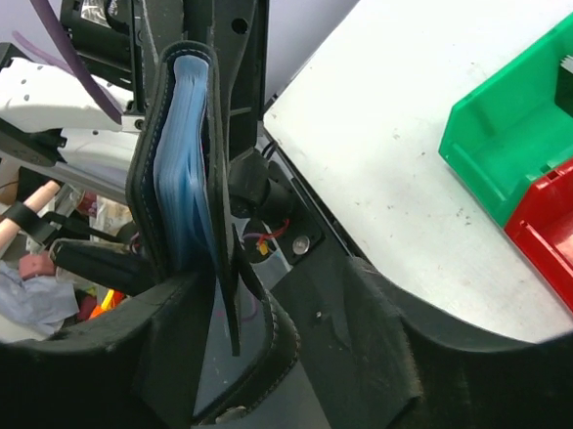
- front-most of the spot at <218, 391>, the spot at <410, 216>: spot at <410, 216>
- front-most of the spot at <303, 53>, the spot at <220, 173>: spot at <220, 173>
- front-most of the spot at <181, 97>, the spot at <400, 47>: spot at <181, 97>
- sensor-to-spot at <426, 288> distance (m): 0.432
